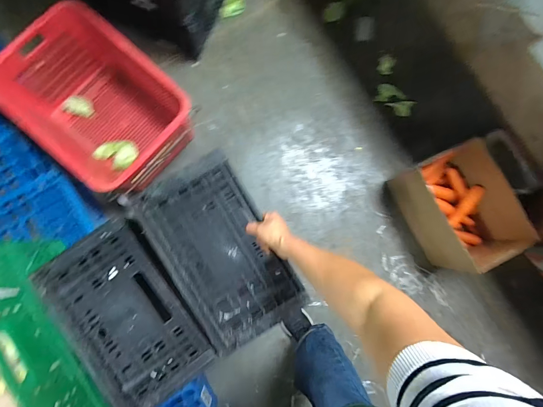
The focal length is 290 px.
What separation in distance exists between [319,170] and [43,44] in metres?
1.148

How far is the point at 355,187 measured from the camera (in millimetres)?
1287

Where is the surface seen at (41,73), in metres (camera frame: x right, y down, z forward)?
(-0.869, -0.488, 1.111)

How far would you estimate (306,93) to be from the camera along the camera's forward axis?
4.260 feet

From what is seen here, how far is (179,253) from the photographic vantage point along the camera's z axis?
2.072 feet

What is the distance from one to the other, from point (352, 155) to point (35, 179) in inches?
49.26

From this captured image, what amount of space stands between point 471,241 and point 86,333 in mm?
1324

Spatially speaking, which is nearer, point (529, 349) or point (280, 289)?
point (280, 289)

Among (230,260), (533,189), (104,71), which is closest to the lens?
(230,260)

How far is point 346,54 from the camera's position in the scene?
1348mm

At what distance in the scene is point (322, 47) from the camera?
4.313 ft

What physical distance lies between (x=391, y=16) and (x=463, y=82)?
0.489 m

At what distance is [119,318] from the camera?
2.128ft

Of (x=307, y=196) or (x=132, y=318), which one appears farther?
(x=307, y=196)

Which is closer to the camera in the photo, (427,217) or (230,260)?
(230,260)

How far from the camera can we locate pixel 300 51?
1303 millimetres

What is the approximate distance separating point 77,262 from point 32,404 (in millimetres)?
319

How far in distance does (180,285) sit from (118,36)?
2.874 ft

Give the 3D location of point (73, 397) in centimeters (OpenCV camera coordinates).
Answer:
(-50.0, 48.8, 74.3)

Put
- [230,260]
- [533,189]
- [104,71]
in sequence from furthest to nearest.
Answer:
[104,71], [533,189], [230,260]

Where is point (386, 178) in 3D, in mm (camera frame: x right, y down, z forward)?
(500, -111, 1285)

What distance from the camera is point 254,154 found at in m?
1.249

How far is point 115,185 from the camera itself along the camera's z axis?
3.192 ft
